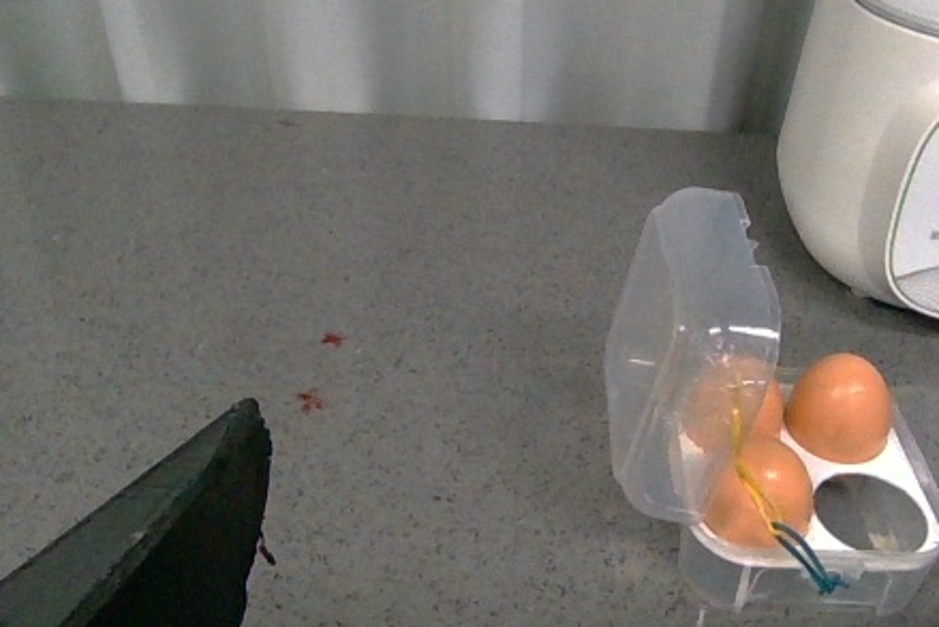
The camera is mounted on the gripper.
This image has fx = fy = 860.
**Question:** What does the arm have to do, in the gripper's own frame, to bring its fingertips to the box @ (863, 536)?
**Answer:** right by 10.5cm; down by 16.7cm; forward by 13.2cm

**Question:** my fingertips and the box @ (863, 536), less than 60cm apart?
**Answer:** yes

